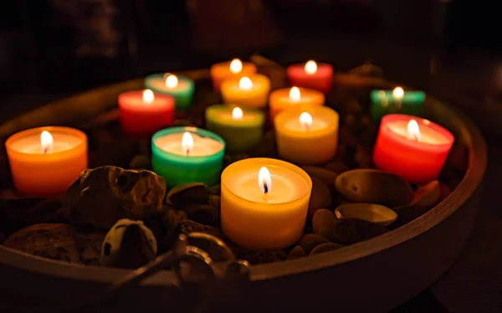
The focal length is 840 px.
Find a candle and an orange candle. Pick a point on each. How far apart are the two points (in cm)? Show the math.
Candle: pixel (264, 202), depth ≈ 37.8 cm
Orange candle: pixel (46, 159), depth ≈ 41.0 cm
Gap in the image plane ≈ 10.8 cm
Depth gap = 41.0 - 37.8 = 3.2 cm
Total distance = √(gap in the image plane² + depth gap²) = √(10.8² + 3.2²) = 11.3 cm
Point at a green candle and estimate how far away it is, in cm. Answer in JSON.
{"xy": [187, 156], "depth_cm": 41.7}
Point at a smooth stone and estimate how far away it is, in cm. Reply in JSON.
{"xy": [113, 196], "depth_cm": 37.7}
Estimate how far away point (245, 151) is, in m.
0.465
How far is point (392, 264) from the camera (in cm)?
34.9
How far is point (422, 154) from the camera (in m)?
0.432
